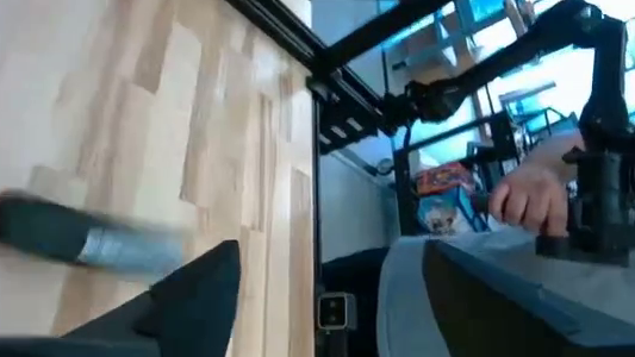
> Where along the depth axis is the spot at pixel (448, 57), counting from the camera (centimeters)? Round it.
Measured from the camera, the spot at pixel (448, 57) is 300 centimeters away.
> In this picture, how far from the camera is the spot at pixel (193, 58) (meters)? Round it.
Looking through the camera, the spot at pixel (193, 58) is about 0.50 meters away.
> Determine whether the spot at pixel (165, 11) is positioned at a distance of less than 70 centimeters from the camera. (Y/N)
Y
